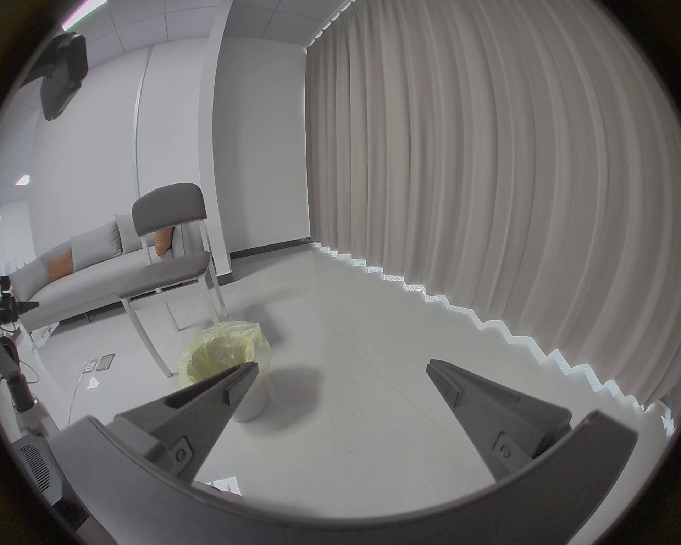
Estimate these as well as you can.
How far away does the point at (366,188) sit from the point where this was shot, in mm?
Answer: It's roughly 1494 millimeters from the lens.
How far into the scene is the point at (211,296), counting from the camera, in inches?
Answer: Estimated at 49 inches.
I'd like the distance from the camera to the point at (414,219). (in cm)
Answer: I'd say 111 centimeters.
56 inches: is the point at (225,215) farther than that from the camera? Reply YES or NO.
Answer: YES
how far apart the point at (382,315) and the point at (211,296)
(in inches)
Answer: Close to 50 inches.
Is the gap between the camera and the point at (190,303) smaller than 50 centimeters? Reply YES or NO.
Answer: NO
